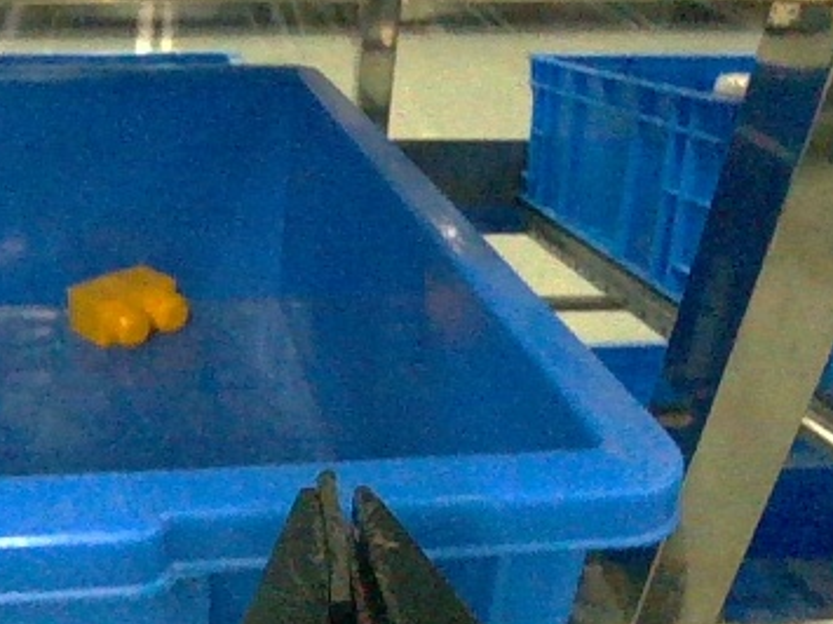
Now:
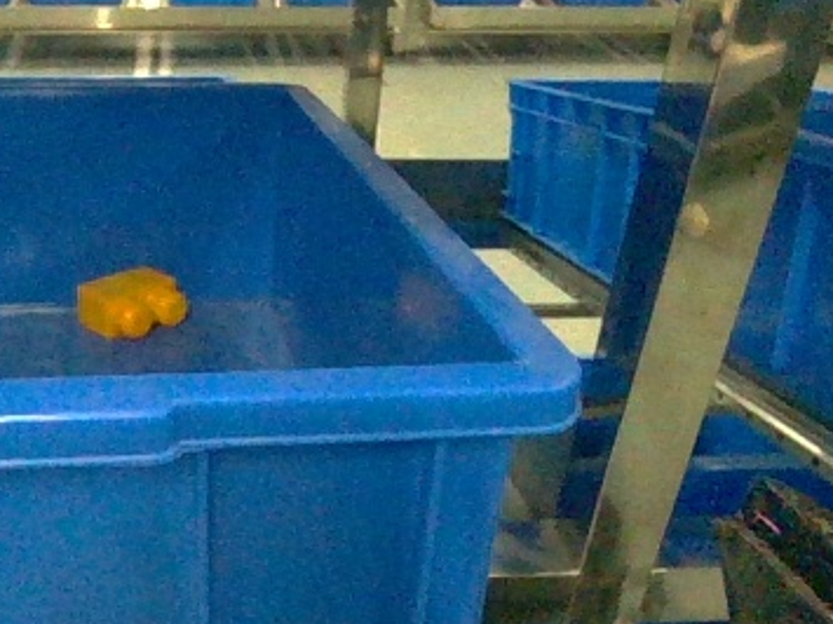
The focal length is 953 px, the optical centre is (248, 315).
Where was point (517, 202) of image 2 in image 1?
[538, 185]
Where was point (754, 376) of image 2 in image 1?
hidden
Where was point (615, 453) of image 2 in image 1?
[680, 504]
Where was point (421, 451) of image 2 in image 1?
[477, 568]
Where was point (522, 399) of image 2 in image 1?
[609, 505]
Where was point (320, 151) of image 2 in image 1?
[335, 143]
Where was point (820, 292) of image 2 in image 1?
out of view
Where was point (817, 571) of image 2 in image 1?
on the gripper
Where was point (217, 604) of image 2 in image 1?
out of view
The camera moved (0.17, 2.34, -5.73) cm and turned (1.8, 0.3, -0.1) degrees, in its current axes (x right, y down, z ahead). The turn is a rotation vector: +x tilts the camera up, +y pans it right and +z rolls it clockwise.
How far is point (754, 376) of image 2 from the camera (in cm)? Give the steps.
Match in image 1: hidden, so can't triangulate
Depth ≈ 68.8 cm
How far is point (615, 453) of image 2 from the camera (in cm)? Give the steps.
Match in image 1: (680, 504)
Lens distortion: small
Corrected for the turn = (680, 504) rotated by (-1.8, -0.3, 0.1) degrees = (677, 536)
Disparity in y = 536 - 453 = 83 px
Pixels from centre = 536 - 315 = 221 px
Depth = (focal length · move down - pixels from centre · move ahead) / disparity = (953 · 2.34 - 221 · (-5.73)) / 83 = (2230.02 - (-1266.33)) / 83 = 3496.35 / 83 = 42.1 cm
